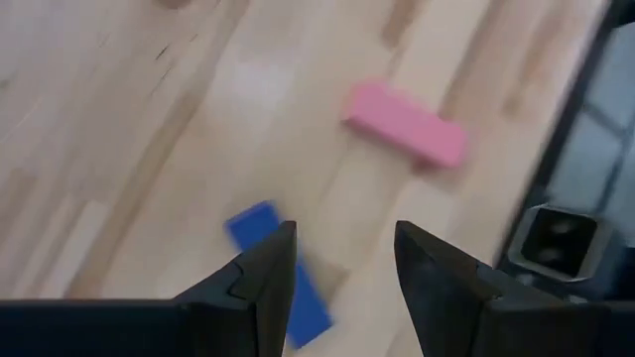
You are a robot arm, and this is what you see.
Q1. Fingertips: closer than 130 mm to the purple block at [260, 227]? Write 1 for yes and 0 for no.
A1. 1

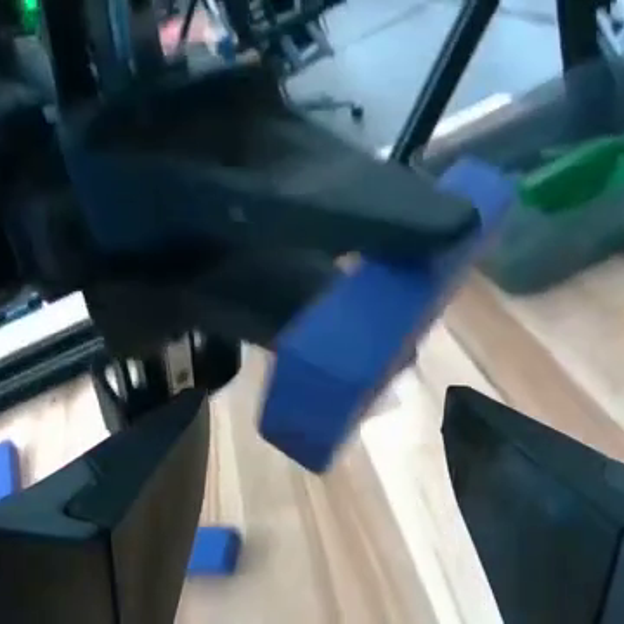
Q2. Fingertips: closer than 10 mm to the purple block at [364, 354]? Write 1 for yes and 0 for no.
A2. 0

